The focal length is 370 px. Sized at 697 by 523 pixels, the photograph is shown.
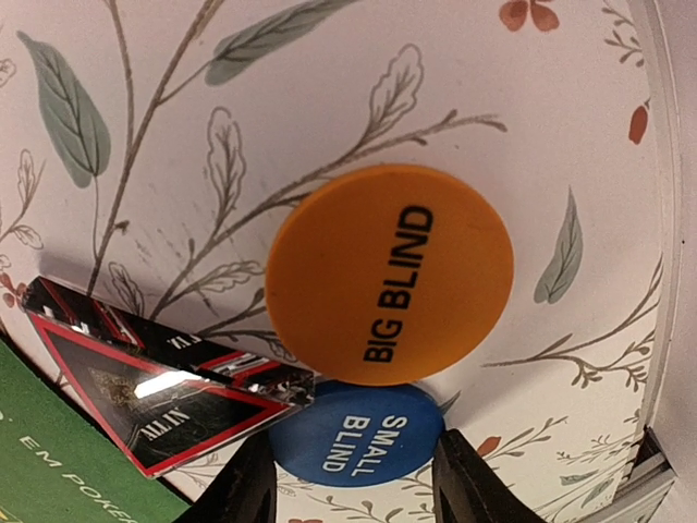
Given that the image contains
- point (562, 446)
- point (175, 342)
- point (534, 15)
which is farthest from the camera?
point (562, 446)

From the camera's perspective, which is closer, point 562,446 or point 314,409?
point 314,409

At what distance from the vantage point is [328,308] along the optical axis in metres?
0.069

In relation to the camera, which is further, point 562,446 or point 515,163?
point 562,446

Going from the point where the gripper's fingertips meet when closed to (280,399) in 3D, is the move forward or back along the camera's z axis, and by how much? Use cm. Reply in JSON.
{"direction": "back", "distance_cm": 2.2}

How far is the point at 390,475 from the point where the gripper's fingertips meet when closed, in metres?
0.018

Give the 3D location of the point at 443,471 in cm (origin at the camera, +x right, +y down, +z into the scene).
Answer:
(2.3, 5.2, 7.9)

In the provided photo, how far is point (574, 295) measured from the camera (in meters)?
0.077

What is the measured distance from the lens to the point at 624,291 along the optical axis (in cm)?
7.8

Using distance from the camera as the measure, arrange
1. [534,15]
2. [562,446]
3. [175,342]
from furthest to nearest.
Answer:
[562,446] > [175,342] > [534,15]

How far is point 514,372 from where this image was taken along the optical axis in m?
0.087

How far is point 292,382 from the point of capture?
7.6 cm

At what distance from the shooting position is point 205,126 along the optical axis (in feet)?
0.181

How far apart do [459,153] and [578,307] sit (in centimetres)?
5.2

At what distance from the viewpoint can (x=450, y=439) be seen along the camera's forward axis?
0.084m

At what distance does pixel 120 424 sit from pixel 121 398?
0.46 inches

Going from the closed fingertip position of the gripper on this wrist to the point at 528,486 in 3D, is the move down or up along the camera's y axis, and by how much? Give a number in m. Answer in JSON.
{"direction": "down", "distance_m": 0.044}

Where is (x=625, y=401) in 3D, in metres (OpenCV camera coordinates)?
(0.101, 0.052, 0.104)

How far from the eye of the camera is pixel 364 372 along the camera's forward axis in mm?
77

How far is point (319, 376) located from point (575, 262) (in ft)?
0.208

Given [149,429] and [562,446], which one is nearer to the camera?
[149,429]

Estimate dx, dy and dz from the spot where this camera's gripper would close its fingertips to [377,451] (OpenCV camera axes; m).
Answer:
(0.006, 0.000, -0.001)

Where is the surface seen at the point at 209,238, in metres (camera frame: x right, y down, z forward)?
(-0.026, -0.004, 0.064)

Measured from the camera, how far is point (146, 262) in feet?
0.215

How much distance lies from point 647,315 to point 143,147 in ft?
0.429

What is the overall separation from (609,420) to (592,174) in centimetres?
10.2

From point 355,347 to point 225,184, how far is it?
0.131ft
